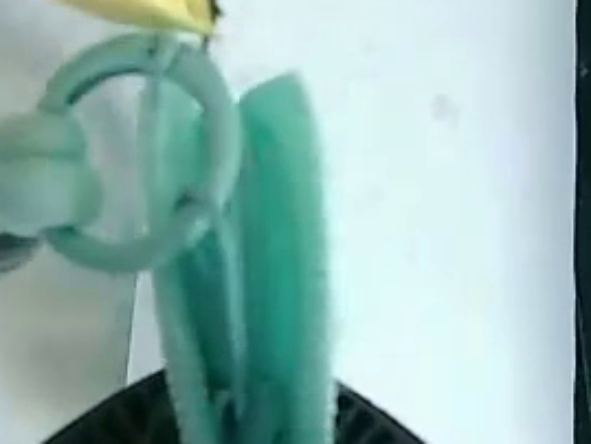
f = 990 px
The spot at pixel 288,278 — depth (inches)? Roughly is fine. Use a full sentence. The camera sees the spot at pixel 288,278 at a depth of 5 inches.
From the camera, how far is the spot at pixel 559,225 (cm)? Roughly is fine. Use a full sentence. From the viewpoint of this photo, the spot at pixel 559,225 is 51 centimetres away.
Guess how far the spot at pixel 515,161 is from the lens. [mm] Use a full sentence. The distance from the camera to the spot at pixel 515,161 is 486 millimetres.
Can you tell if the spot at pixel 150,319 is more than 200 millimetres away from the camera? yes
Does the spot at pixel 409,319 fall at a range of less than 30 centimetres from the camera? no
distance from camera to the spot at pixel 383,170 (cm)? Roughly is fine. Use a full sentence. The spot at pixel 383,170 lies at roughly 41 centimetres from the camera.
